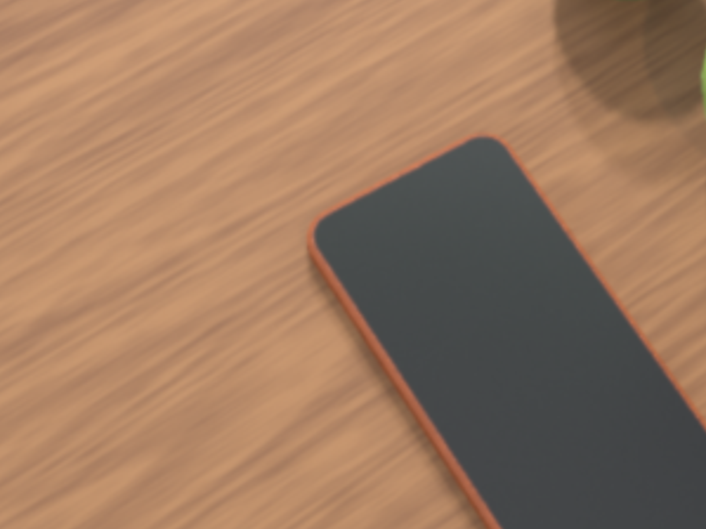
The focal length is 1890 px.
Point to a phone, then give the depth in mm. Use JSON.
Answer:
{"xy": [532, 381], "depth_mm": 593}

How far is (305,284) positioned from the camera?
614 mm

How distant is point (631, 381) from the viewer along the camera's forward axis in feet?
1.95

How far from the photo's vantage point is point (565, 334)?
1.967ft

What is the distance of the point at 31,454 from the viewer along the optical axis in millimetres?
588

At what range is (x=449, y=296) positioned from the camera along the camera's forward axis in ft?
1.98
